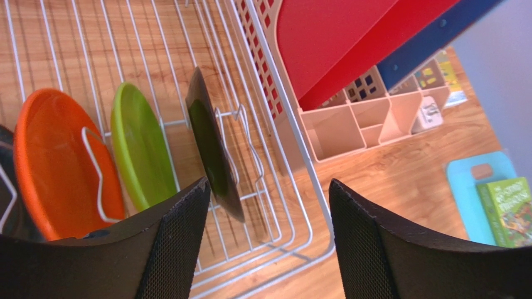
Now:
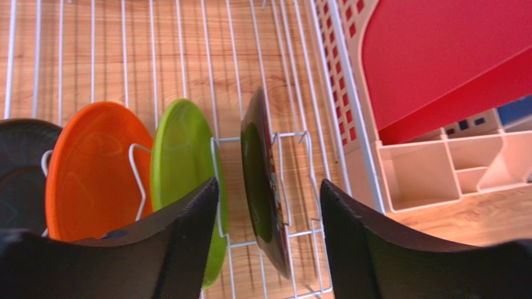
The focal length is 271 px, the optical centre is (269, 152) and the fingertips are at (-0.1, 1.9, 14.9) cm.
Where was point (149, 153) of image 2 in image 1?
[99, 141]
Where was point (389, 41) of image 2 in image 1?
[296, 28]
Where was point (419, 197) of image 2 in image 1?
[337, 152]
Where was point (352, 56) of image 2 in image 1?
[270, 43]
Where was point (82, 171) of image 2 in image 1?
[41, 163]
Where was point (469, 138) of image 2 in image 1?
[366, 102]
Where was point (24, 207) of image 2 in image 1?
out of view
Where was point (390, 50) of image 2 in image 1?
[297, 34]
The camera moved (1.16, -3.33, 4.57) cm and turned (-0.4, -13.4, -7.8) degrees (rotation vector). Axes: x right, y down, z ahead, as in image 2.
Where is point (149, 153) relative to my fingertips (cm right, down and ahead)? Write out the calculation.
Match in image 1: (99, 141)
Lens distortion: small
Without the rotation = (99, 141) rotated by (0.4, 13.4, 7.8) degrees = (180, 124)
Shift in x = 180 - 149 = 31 px
Pixels from centre = 180 - 269 = -89 px
Depth = (focal length * move right - pixels from centre * move ahead) / shift = (271 * 1.16 - (-89) * 4.57) / 31 = (314.36 - (-406.73)) / 31 = 721.09 / 31 = 23.3 cm
Right of the camera = (x - centre x) * depth / focal length = (149 - 269) * 23.3 / 271 = -10.3 cm
Down from the camera = (y - centre y) * depth / focal length = (153 - 152) * 23.3 / 271 = 0.1 cm
From the fingertips = (right, down, depth) - fingertips = (-10.3, 0.1, 23.3) - (-0.1, 1.9, 14.9) = (-10.2, -1.8, 8.4) cm
Between the fingers? no
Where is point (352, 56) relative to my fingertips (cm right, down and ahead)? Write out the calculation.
Match in image 1: (270, 43)
Lens distortion: small, but the shift is too small to rely on once the turn is undone
Estimated depth: about 28.7 cm
Right of the camera = (x - centre x) * depth / focal length = (352 - 269) * 28.7 / 271 = 8.8 cm
Down from the camera = (y - centre y) * depth / focal length = (56 - 152) * 28.7 / 271 = -10.2 cm
From the fingertips = (right, down, depth) - fingertips = (8.8, -10.2, 28.7) - (-0.1, 1.9, 14.9) = (8.9, -12.1, 13.8) cm
Between the fingers? no
